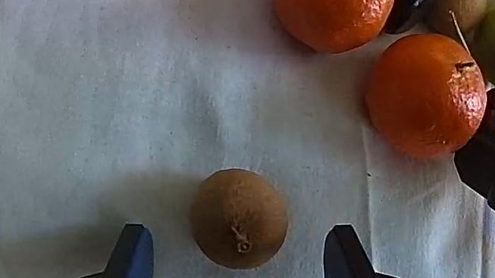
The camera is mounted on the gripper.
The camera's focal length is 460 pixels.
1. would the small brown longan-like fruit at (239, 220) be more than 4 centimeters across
no
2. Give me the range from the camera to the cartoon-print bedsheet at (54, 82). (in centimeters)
The depth is 12.5 centimeters.
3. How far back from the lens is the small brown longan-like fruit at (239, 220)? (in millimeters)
Depth: 115 millimeters.
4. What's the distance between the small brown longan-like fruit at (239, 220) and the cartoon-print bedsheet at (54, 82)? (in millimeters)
My estimate is 64 millimeters.
